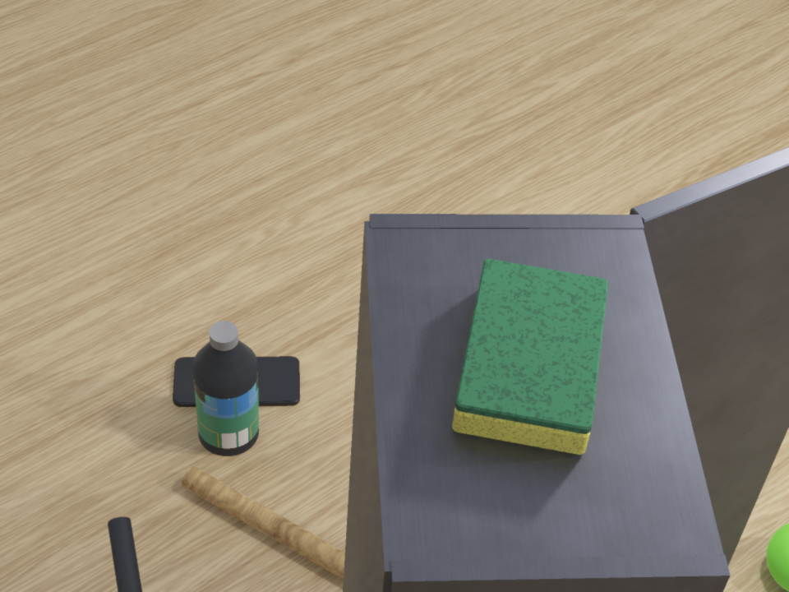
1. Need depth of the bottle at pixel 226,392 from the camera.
around 1.5m
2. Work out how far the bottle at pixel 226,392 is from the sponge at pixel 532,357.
around 0.8m
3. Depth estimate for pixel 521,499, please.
around 0.7m
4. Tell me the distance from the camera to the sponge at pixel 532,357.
around 0.8m
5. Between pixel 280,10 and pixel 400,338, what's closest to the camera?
pixel 400,338
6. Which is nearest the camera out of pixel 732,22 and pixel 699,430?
pixel 699,430
